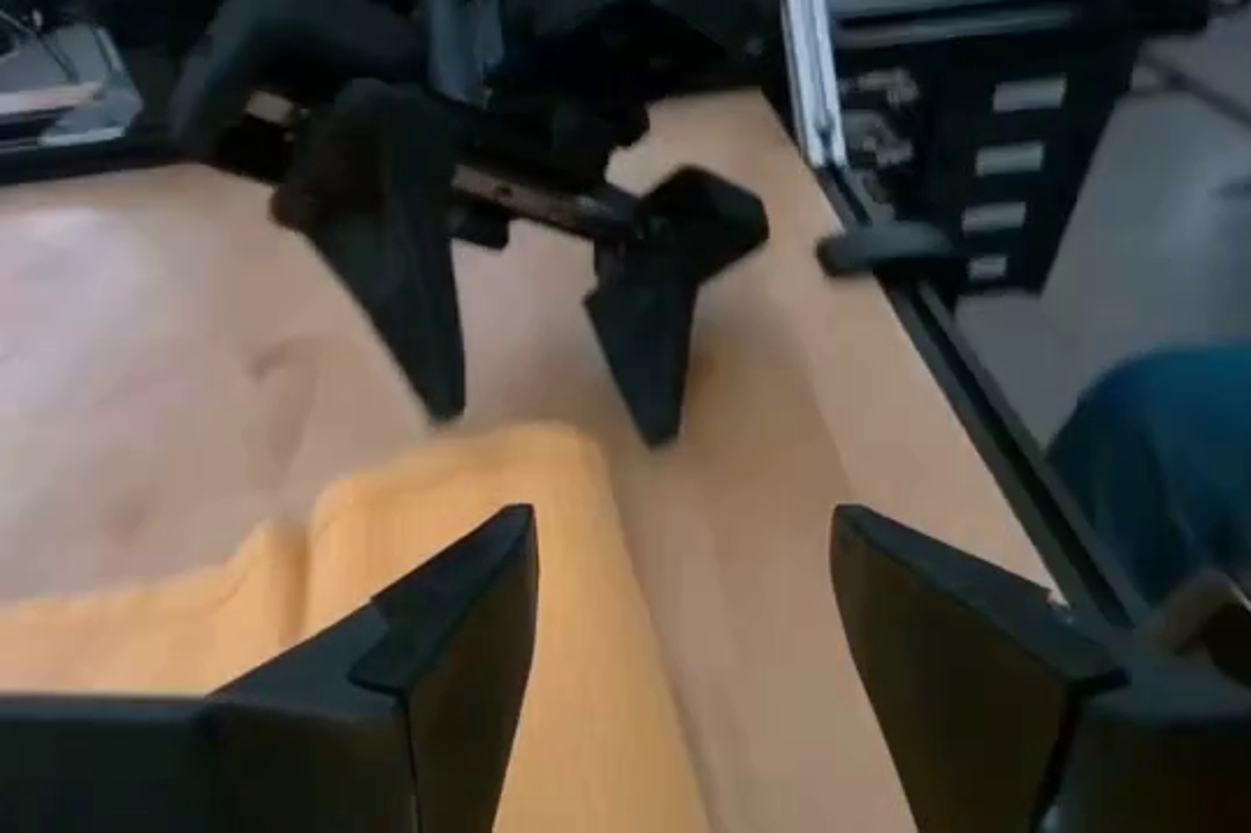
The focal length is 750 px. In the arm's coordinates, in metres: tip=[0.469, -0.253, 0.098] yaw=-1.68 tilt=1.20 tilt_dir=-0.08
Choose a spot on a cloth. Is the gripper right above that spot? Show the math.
Cloth: pixel (572, 606)
Spot straight below the gripper: (695, 805)
Error right in the picture ≈ -0.030 m
Error up in the picture ≈ 0.050 m
Picture right, in the arm's axes = (cos(yaw), sin(yaw)) = (cos(-1.68), sin(-1.68)) = (-0.109, -0.994)
Picture up, in the arm's axes = (-sin(yaw), cos(yaw)) = (0.994, -0.109)
Move = error right * picture right + error up * picture up = -0.030 * (-0.109, -0.994) + 0.050 * (0.994, -0.109) = (0.053, 0.024) m
Target = tip + move = (0.469, -0.253) + (0.053, 0.024) = (0.522, -0.229) m
Distance to move = sqrt(0.053^2 + 0.024^2) = 0.058 m
Lined up (within 0.02 m)? 0.058 >= 0.02, so no
